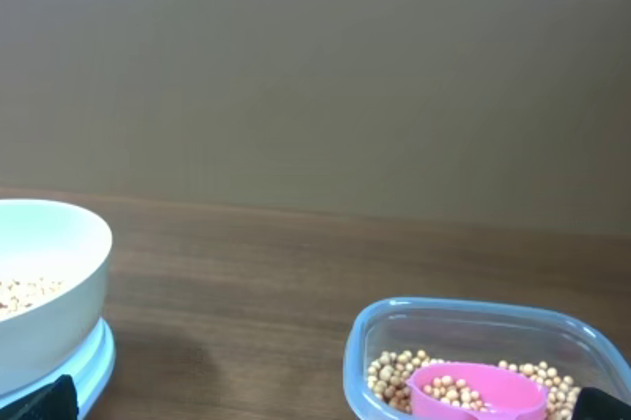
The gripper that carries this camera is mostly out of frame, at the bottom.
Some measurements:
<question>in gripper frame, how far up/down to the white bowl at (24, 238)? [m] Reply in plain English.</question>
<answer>It's 0.094 m down.</answer>
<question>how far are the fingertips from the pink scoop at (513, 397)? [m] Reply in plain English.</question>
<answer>0.246 m away.</answer>
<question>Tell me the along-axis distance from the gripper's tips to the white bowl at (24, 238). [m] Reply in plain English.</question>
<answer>Still 0.264 m.</answer>
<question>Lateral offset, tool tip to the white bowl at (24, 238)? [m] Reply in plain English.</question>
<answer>About 0.224 m to the left, I think.</answer>
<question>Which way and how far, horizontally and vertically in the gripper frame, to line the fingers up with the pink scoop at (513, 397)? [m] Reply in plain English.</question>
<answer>Move the gripper 0.111 m to the right and 0.148 m down.</answer>
